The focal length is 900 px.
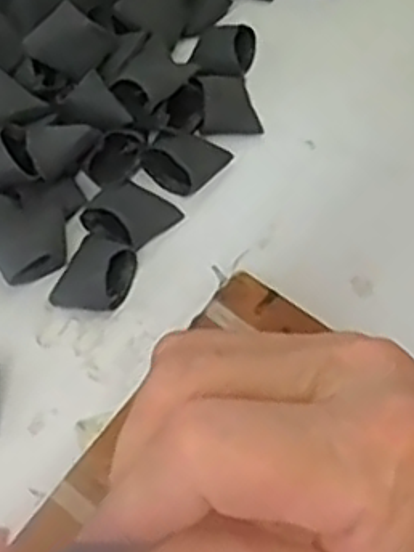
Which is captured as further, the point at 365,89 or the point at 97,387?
the point at 365,89

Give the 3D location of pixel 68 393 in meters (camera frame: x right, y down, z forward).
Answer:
(-0.067, 0.056, 0.441)

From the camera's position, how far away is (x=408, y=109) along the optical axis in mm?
516

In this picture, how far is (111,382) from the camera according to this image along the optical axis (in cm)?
44.3

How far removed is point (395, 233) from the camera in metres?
0.477

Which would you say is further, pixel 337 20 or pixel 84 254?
pixel 337 20

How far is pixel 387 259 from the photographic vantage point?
1.539 ft

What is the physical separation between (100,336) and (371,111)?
0.204 metres

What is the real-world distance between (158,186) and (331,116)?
0.110 m

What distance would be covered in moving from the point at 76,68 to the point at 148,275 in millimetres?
121

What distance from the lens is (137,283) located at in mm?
464

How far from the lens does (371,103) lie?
51.9 centimetres

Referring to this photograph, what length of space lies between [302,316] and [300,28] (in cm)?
19.8

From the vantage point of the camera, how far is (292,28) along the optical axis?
541 mm

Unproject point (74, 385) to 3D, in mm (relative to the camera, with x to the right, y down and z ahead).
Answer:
(-64, 52, 443)

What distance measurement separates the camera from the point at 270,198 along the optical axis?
486 millimetres

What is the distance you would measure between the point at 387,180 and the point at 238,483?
0.350 meters

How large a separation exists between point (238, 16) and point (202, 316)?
0.208m

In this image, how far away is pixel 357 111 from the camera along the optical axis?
51.6 centimetres

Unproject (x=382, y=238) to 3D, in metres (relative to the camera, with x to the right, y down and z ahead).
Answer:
(0.092, -0.020, 0.475)
